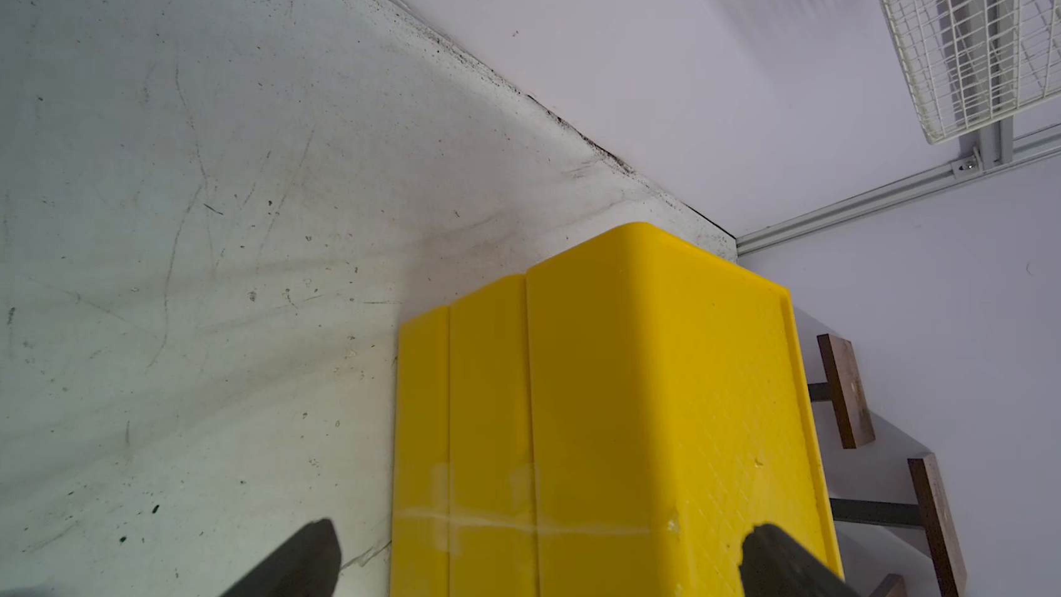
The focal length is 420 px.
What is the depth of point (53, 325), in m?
0.209
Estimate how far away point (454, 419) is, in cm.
25.6
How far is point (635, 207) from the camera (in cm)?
62.1
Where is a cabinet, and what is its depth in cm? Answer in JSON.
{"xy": [604, 426], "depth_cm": 18.0}
